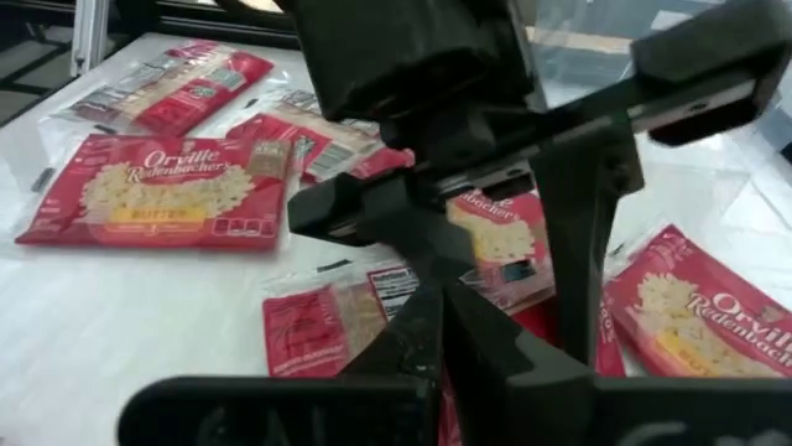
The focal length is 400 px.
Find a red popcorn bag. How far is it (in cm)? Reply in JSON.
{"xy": [146, 192], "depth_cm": 26.9}
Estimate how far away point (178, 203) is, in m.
0.265
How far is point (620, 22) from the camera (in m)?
0.277
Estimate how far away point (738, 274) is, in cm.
27.9
